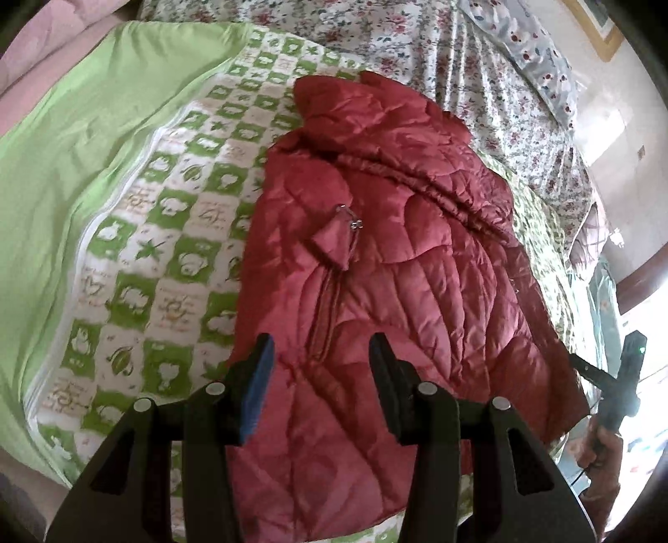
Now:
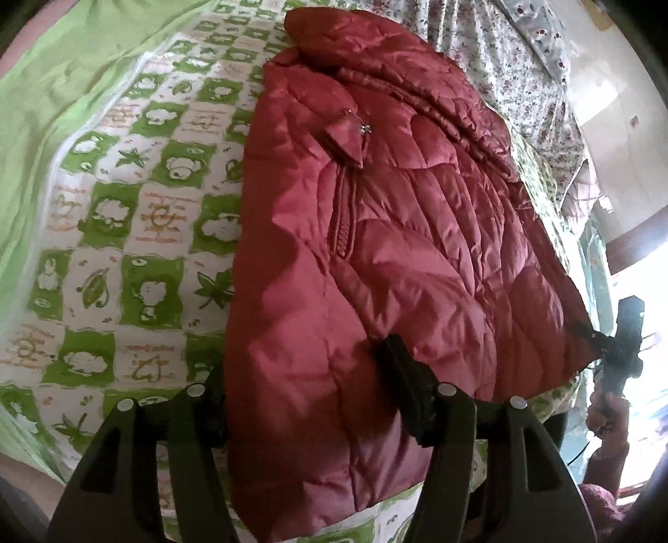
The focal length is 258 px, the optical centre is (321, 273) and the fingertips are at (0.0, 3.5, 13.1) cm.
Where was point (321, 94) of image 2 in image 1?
[317, 189]
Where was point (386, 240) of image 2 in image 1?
[360, 342]
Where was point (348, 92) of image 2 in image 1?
[345, 180]
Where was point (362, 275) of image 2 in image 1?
[334, 374]
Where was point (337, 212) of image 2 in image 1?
[317, 319]
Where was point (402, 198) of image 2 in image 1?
[382, 296]
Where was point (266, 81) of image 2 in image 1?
[267, 174]
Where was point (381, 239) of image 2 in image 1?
[355, 341]
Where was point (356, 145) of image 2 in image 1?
[342, 248]
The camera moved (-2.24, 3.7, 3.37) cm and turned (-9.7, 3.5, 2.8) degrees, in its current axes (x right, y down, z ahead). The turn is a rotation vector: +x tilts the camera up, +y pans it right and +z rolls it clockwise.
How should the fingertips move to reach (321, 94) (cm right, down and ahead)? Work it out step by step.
Same point in image 1: (317, 189)
Lens distortion: too large to triangulate
Depth ≈ 18.3 cm
Right of the camera ≈ 0.0 cm
Down from the camera ≈ -15.3 cm
Offset = (right, down, depth) − fingertips = (0.0, -15.3, 18.3) − (0.0, 3.5, 13.1) = (0.0, -18.8, 5.2) cm
Would closing now pinch that exact spot? no
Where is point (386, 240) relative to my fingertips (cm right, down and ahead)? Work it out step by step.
Same point in image 1: (360, 342)
Lens distortion: small
Corrected for the turn = (360, 342) rotated by (9.7, -3.5, -2.8) degrees = (345, 295)
Disparity in y = 295 − 240 = 55 px
Pixels from centre = 295 − 273 = 22 px
Depth = (focal length × move down − pixels from centre × move ahead) ÷ disparity = (258 × 3.7 − 22 × 3.37) ÷ 55 = (954.6 − 74.14) ÷ 55 = 880.46 ÷ 55 = 16.0 cm
Right of the camera = (x − centre x) × depth ÷ focal length = (386 − 321) × 16.0 ÷ 258 = 4.0 cm
Down from the camera = (y − centre y) × depth ÷ focal length = (240 − 273) × 16.0 ÷ 258 = -2.0 cm
Offset = (right, down, depth) − fingertips = (4.0, -2.0, 16.0) − (0.0, 3.5, 13.1) = (4.0, -5.5, 2.9) cm
Would closing now pinch that exact spot? no
